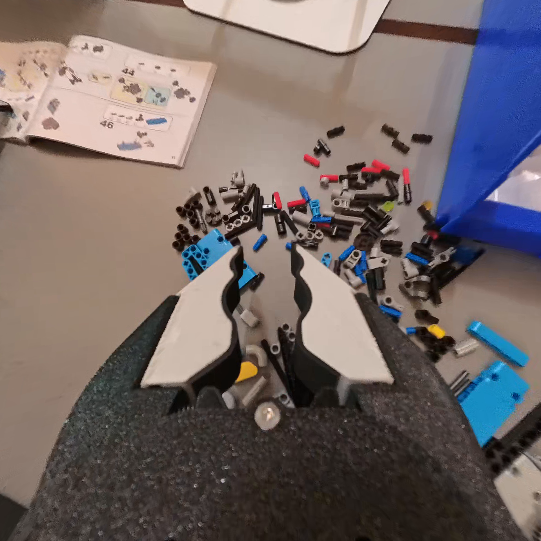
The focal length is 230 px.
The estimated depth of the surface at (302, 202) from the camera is 20 cm.
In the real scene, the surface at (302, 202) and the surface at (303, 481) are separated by 19 cm, point to point.
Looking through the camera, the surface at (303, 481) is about 4 cm away.
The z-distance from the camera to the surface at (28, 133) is 23 cm.
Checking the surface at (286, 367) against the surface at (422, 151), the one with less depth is the surface at (286, 367).
